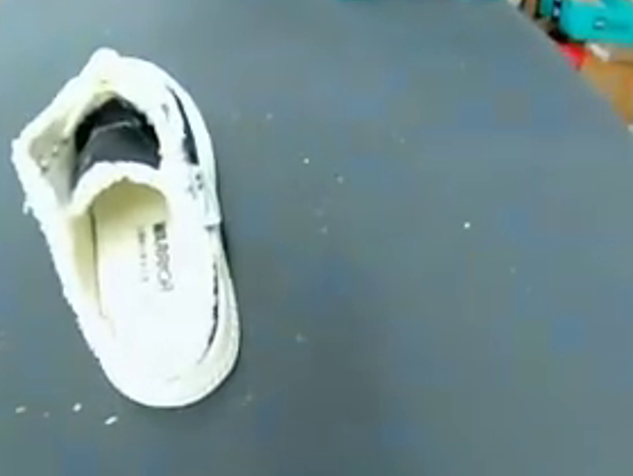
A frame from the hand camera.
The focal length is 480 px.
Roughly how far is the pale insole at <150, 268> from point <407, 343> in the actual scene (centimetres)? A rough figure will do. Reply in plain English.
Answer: The straight-line distance between the pale insole at <150, 268> and point <407, 343> is 15 cm.
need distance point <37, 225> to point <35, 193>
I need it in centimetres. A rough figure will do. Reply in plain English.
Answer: The distance from point <37, 225> to point <35, 193> is 12 cm.
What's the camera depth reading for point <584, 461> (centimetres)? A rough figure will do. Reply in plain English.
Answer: Point <584, 461> lies at roughly 22 cm from the camera.
